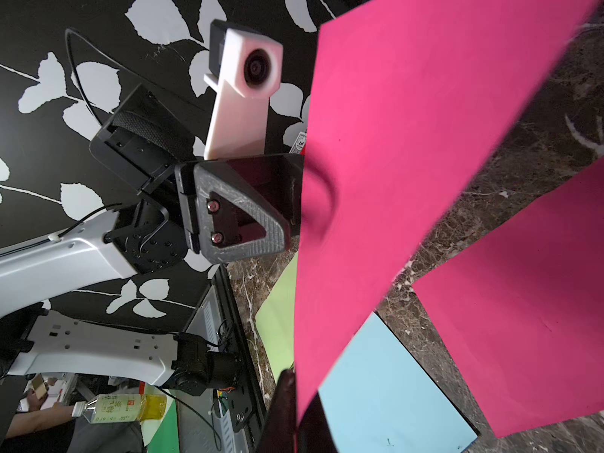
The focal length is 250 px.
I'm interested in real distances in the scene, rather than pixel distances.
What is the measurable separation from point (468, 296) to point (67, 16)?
713 mm

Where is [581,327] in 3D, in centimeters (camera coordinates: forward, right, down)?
(21.0, 22.2, 7.5)

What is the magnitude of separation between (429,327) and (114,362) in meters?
0.427

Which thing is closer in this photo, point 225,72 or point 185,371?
point 225,72

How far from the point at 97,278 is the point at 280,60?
256mm

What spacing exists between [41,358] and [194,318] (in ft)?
1.567

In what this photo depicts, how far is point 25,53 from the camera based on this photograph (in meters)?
0.416

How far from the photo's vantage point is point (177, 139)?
0.226 metres

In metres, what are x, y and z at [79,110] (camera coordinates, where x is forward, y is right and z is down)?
(0.476, -0.431, -0.209)

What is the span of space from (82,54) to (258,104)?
0.510 metres

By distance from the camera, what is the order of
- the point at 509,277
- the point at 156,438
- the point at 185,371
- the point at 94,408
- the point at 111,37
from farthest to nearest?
the point at 156,438 → the point at 94,408 → the point at 111,37 → the point at 185,371 → the point at 509,277

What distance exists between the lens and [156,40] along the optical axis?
0.484 metres

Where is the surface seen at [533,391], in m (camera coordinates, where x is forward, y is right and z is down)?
(0.216, 0.192, 0.128)

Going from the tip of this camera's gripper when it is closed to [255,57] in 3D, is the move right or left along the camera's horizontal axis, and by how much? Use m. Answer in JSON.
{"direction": "left", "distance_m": 0.025}

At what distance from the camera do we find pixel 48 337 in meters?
0.308

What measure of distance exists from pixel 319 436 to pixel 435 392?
0.267 meters

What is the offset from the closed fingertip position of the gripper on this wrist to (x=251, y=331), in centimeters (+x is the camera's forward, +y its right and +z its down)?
(43.8, -10.5, 15.5)

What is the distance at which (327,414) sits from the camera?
0.341m

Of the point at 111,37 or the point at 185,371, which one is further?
the point at 111,37

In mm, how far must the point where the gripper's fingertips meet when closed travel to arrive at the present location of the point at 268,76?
154

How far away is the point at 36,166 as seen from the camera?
18.95 inches

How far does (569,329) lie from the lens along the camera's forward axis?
0.215 m

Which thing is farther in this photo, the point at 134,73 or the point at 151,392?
the point at 151,392

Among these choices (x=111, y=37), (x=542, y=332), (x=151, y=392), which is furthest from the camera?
(x=151, y=392)

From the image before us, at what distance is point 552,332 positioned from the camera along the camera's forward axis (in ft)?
0.724

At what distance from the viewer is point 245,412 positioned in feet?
1.478

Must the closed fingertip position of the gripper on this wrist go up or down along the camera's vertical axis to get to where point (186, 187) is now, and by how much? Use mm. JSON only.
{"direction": "up", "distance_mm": 76}
